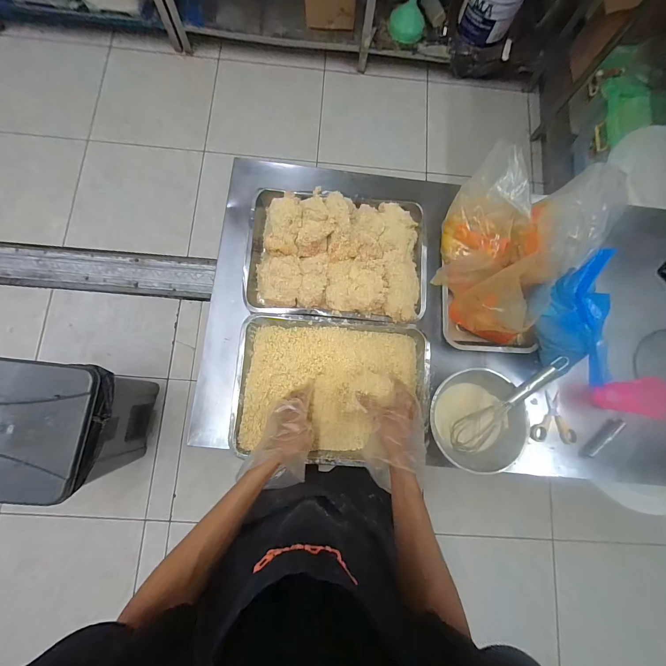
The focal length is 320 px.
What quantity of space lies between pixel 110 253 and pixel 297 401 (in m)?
1.659

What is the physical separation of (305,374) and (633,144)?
62.35 inches

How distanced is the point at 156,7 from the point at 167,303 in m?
1.669

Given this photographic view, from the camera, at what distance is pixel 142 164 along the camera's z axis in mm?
1773

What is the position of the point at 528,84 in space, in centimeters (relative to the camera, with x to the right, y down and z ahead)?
(123.5, -156.7, 200.9)

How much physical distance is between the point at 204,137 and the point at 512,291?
193.6 cm

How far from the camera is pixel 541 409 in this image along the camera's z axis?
0.706 meters

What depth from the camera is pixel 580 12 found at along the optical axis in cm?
174.3

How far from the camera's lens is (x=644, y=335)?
76.9 centimetres

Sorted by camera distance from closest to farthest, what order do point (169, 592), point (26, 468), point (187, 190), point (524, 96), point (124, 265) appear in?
point (169, 592)
point (26, 468)
point (124, 265)
point (187, 190)
point (524, 96)

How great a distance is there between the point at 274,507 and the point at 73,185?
2097 mm

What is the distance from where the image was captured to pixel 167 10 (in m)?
1.762

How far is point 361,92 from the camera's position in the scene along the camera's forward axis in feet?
6.536

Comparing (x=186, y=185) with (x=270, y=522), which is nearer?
(x=270, y=522)

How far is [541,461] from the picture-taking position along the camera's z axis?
2.271 ft

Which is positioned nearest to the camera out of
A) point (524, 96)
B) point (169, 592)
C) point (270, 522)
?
point (169, 592)

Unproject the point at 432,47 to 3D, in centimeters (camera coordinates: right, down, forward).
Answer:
(59.5, -170.3, 190.3)

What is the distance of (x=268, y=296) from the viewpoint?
0.673 metres

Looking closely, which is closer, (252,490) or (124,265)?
(252,490)

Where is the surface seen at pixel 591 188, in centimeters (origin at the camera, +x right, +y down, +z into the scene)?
(46.3, -25.8, 57.1)

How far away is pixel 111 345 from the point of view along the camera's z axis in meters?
1.535

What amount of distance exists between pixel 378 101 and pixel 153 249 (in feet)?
5.355

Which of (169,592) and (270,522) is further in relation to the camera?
(270,522)
